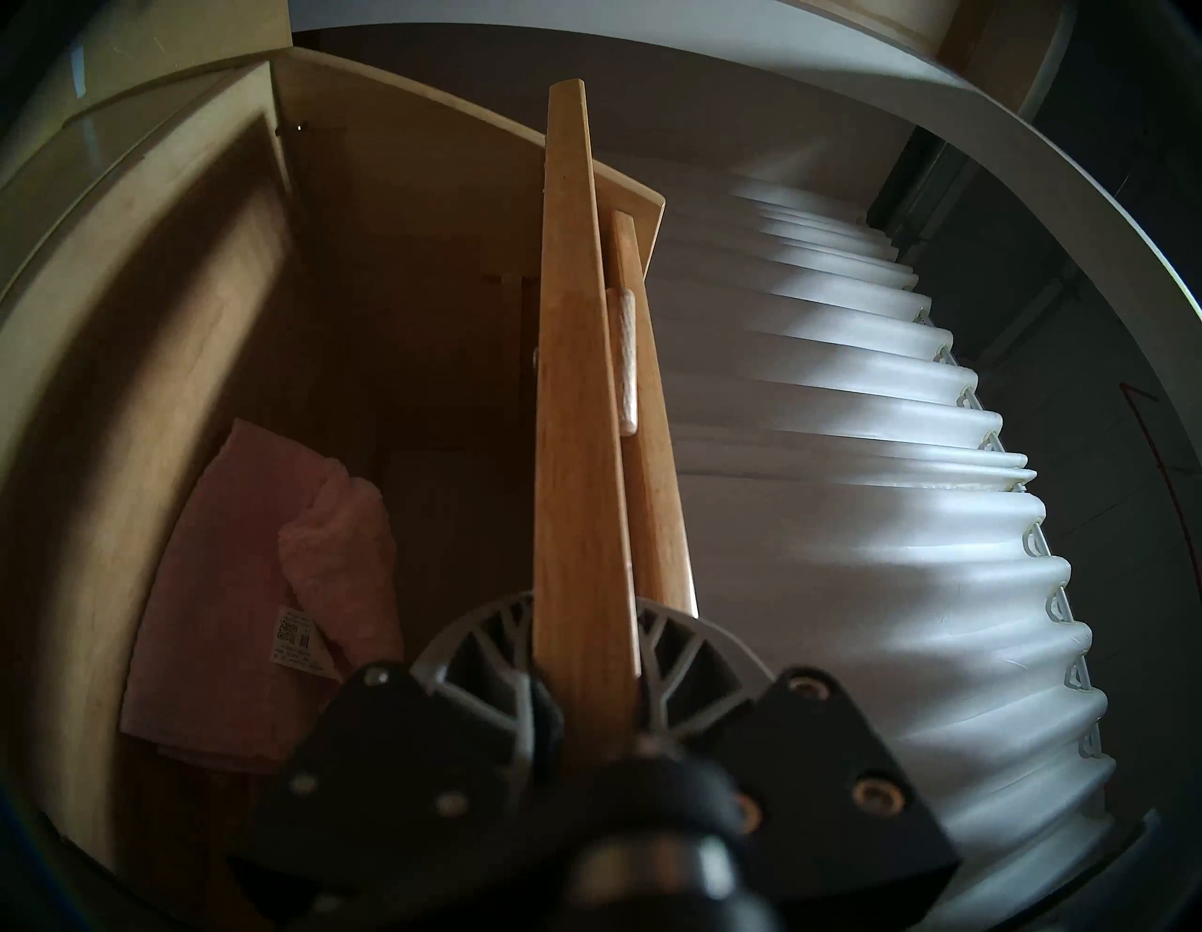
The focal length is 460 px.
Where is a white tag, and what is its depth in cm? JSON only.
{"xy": [298, 645], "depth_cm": 23.5}
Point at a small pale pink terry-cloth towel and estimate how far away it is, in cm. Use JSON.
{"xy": [206, 694], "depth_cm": 17.9}
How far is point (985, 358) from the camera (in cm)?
196.6
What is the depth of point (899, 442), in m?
1.479
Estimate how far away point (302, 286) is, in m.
0.292
